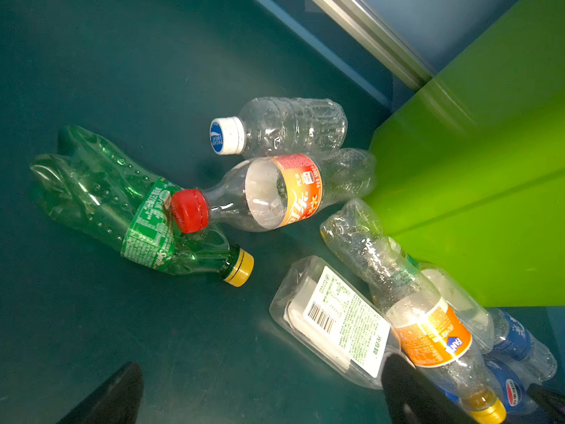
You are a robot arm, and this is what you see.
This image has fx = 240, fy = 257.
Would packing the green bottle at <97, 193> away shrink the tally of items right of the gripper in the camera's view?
no
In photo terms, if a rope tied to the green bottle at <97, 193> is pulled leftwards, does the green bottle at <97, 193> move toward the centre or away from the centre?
away from the centre
